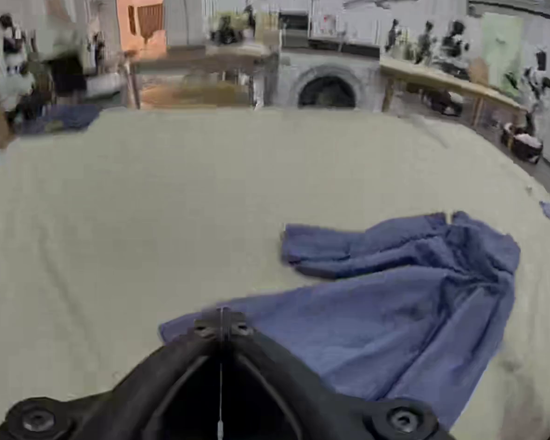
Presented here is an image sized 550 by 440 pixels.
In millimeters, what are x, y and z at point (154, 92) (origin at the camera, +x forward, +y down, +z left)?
(1523, -877, 798)

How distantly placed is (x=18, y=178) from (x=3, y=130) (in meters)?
2.547

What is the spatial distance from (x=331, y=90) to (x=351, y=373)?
4.725 ft

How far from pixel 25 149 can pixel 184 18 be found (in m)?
5.729

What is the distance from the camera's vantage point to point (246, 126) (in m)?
0.749

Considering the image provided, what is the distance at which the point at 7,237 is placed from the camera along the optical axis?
0.940ft

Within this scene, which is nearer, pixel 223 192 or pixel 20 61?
pixel 223 192

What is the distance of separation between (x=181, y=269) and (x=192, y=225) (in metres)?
0.088

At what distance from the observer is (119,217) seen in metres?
0.378

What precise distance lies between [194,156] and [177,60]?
93.8cm

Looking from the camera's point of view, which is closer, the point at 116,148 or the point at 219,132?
the point at 116,148

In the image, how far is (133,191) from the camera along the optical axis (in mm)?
436

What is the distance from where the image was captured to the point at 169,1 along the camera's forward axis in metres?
3.984

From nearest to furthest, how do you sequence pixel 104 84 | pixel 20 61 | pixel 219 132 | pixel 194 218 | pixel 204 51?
pixel 194 218 → pixel 219 132 → pixel 204 51 → pixel 20 61 → pixel 104 84

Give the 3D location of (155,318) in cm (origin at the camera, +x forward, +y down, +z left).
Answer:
(26.6, 11.6, 13.0)

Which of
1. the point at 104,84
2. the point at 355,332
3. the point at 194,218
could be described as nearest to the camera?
the point at 355,332

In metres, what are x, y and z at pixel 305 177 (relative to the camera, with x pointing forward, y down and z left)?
(0.543, -0.085, -0.064)

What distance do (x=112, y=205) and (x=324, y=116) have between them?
0.771 m

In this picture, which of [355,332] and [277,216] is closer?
[355,332]

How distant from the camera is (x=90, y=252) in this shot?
1.026 ft

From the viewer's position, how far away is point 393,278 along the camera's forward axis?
312 millimetres

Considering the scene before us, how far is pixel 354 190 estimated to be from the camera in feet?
1.723

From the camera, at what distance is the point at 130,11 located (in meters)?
4.014
